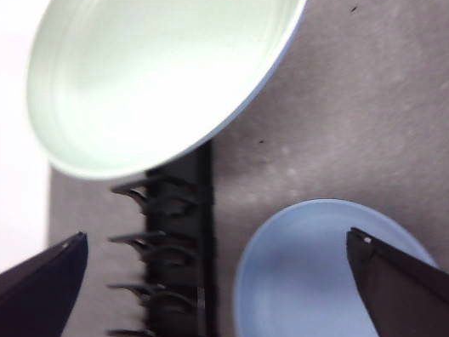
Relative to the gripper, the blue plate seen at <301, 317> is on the right.
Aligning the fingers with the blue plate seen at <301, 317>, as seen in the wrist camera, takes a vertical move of 195 mm down.
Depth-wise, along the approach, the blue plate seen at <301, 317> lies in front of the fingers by 182 mm.
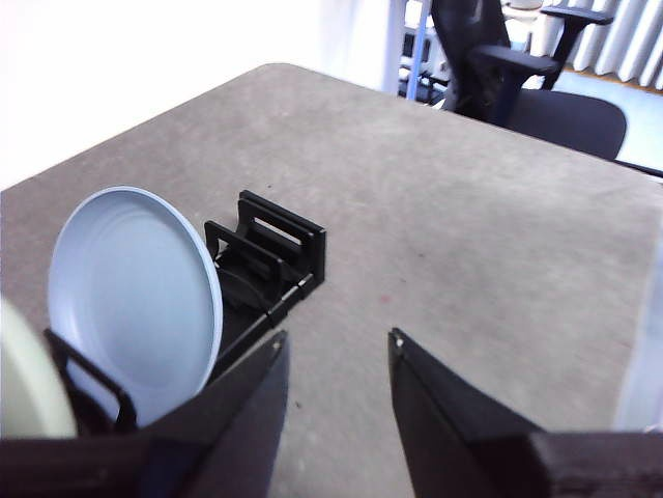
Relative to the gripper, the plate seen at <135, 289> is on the left.
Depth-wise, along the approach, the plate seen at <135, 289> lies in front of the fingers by 261 mm.
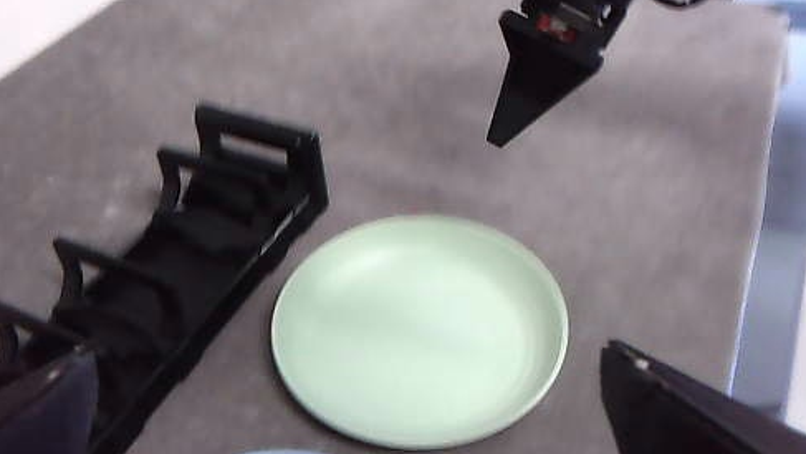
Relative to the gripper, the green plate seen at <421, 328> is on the right.
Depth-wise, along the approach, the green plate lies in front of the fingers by 357 mm.
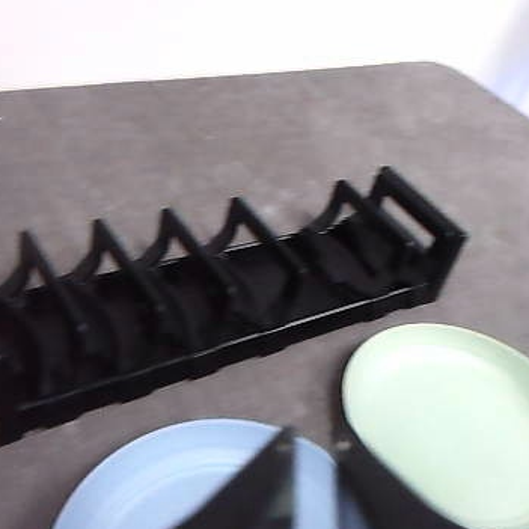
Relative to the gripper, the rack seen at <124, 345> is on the left.
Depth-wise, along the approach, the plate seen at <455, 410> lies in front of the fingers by 367 mm.
